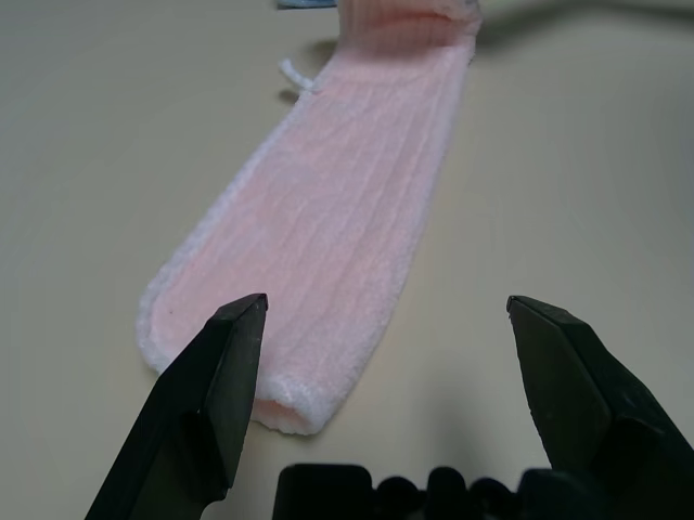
Prompt: what is distance of point (683, 111) to the camera
Response: ~28.5 cm

Prompt: what is distance of point (393, 158) to the camera
Response: ~26.5 cm

Prompt: what is distance of point (424, 397) to the camera
Response: ~17.4 cm

Prompt: what is distance of point (261, 497) to the camera
Response: ~15.5 cm

Prompt: what is distance of point (159, 204) to the camera
Response: ~27.2 cm

Prompt: what is distance of point (87, 67) to the camera
Response: ~42.7 cm

Prompt: Point (21, 114) is less than 20 cm from camera, true?
Response: no

Prompt: Next, the distance between point (683, 111) and point (87, 67).
Response: ~51.9 cm

